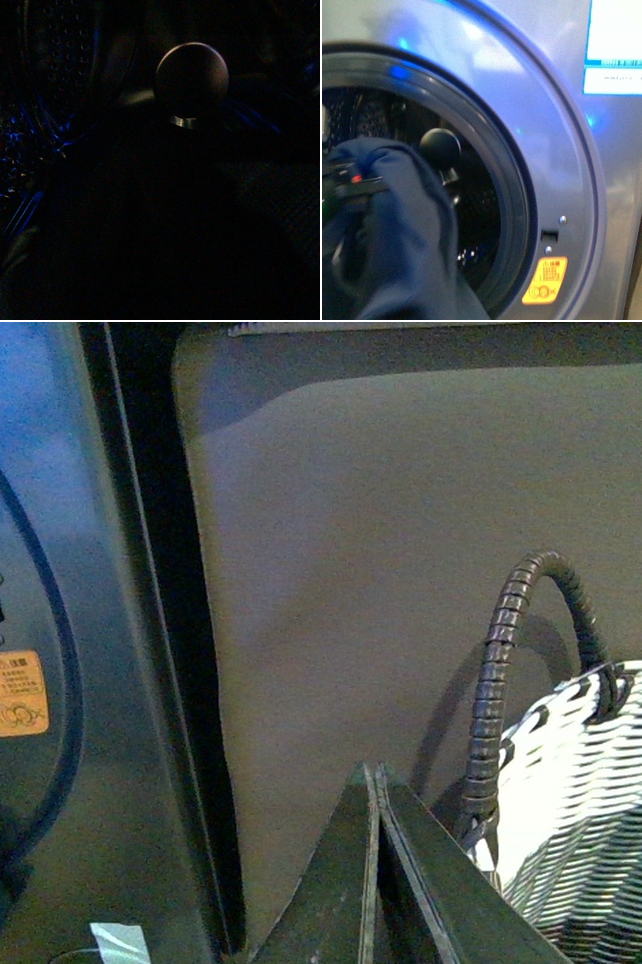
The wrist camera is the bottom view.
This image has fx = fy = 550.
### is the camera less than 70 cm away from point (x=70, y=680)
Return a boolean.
True

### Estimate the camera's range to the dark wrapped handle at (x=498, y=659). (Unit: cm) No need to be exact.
Approx. 20 cm

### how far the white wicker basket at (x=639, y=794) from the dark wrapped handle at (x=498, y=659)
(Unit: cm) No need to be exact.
Approx. 25 cm

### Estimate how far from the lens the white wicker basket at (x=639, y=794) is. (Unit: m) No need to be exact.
Approx. 0.37 m

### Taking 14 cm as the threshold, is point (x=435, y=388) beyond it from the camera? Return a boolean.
True

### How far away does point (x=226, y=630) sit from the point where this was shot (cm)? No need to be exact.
Approx. 33 cm

